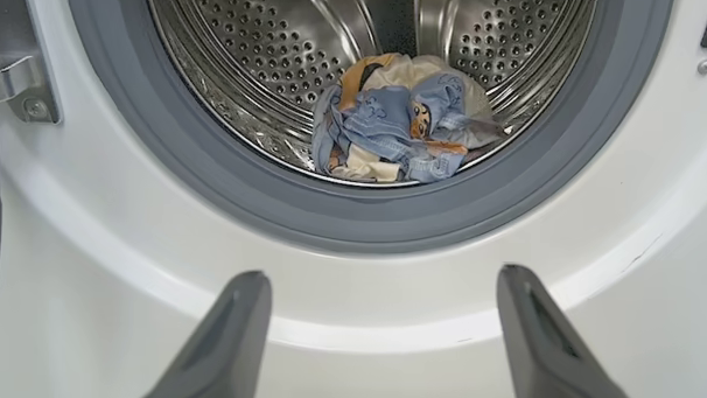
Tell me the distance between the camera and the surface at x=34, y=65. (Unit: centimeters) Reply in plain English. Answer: It's about 29.5 centimetres away.
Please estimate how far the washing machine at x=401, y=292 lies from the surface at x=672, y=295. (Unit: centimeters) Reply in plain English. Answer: Around 18.3 centimetres.
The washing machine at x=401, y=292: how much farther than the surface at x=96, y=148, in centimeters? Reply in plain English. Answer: 6.3 centimetres behind.
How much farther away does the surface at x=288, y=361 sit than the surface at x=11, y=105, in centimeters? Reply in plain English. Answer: Just about 10.1 centimetres.
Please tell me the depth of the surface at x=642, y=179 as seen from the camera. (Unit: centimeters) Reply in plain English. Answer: 33.7 centimetres or so.
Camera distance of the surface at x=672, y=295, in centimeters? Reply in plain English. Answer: Around 36.9 centimetres.
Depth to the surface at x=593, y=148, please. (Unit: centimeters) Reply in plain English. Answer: 32.8 centimetres or so.
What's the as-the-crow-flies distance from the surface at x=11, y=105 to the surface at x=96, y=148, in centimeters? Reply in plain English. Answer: approx 4.6 centimetres
